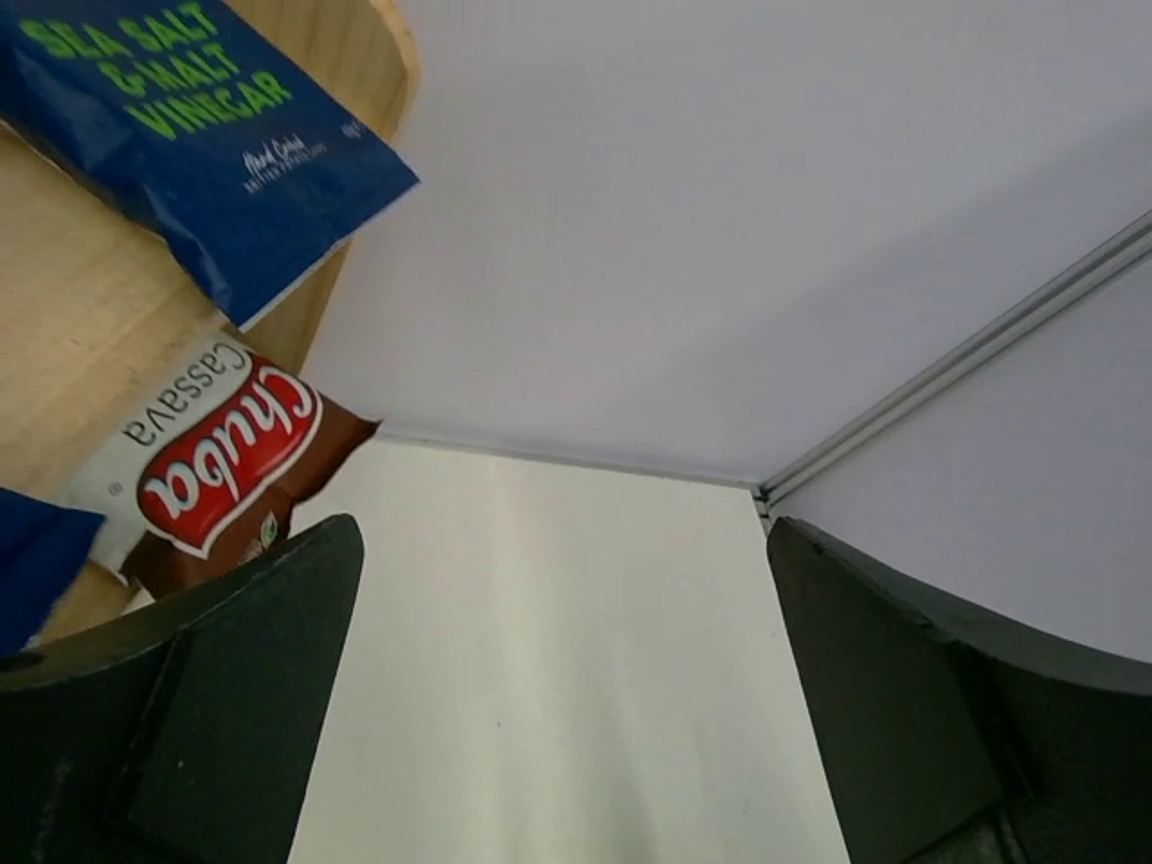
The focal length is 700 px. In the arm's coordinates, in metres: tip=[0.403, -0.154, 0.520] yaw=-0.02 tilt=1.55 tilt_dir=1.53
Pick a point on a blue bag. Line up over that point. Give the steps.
Blue bag: at (157, 99)
Going straight down, the gripper lands at: (208, 852)
Error right in the image: about -0.127 m
Error up in the image: about 0.146 m
Image right, in the arm's axes = (cos(yaw), sin(yaw)) = (cos(-0.02), sin(-0.02)) = (1.000, -0.020)
Image up, in the arm's axes = (-sin(yaw), cos(yaw)) = (0.020, 1.000)
Move = error right * image right + error up * image up = -0.127 * (1.000, -0.020) + 0.146 * (0.020, 1.000) = (-0.124, 0.149) m
Goal = tip + move = (0.403, -0.154) + (-0.124, 0.149) = (0.279, -0.005) m
Length of the move = sqrt((-0.124)^2 + 0.149^2) = 0.194 m
Lined up before the move (within 0.02 m)? 0.194 >= 0.02, so no
